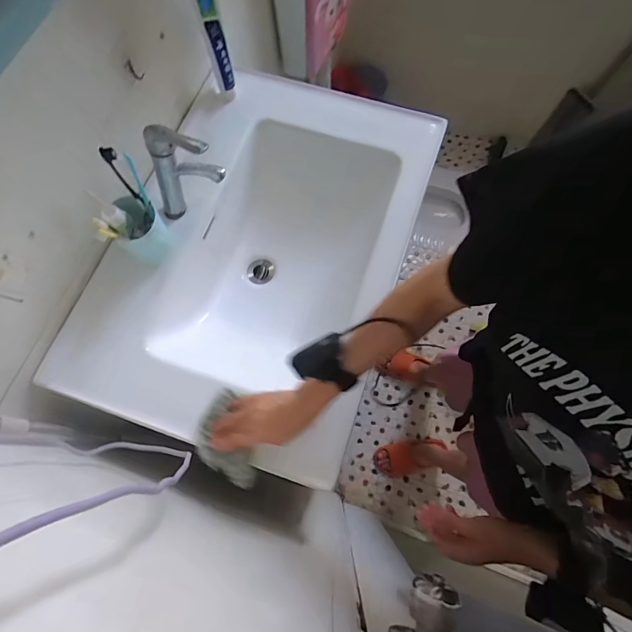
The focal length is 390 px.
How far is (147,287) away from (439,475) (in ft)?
3.581

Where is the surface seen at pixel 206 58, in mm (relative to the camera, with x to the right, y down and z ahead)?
(-194, -455, 682)

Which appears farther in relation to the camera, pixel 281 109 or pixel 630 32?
pixel 630 32

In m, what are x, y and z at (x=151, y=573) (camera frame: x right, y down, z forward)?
(-0.224, 0.351, 0.525)

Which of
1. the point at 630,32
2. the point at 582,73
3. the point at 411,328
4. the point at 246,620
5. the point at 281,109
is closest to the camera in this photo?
the point at 411,328

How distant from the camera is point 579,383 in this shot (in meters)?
0.269

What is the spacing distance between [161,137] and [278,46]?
2.004 ft

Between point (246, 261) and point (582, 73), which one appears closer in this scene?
point (246, 261)

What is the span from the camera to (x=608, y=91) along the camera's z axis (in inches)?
57.11

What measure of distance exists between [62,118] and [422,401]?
1.252 metres

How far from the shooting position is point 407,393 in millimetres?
1387

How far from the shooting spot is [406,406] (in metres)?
1.366

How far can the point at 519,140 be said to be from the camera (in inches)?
68.49

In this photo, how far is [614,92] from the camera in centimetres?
146.2

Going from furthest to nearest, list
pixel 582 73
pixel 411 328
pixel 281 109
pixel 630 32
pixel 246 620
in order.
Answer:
pixel 582 73 > pixel 630 32 > pixel 281 109 > pixel 246 620 > pixel 411 328

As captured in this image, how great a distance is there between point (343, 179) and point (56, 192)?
51.8cm

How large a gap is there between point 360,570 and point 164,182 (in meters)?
0.688

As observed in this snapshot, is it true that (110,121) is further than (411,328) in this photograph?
Yes

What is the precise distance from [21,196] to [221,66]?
16.60 inches

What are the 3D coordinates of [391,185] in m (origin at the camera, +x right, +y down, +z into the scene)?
(0.158, -0.273, 0.806)

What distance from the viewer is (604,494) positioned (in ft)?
0.890

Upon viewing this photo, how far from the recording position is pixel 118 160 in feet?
1.744

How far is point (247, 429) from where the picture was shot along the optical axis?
0.532m
